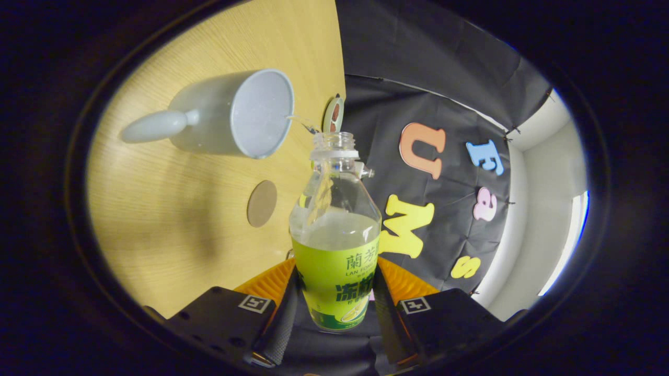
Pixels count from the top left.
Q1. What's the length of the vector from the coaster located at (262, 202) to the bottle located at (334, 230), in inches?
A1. Around 12.7 in, point to point.

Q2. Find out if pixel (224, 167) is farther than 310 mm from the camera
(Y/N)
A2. N

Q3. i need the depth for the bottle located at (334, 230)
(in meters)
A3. Approximately 0.095 m.

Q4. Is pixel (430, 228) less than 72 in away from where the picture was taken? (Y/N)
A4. Y

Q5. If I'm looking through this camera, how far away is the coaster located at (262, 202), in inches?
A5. That's 14.4 in.

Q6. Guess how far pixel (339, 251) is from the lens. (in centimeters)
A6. Estimated at 9.1 cm.

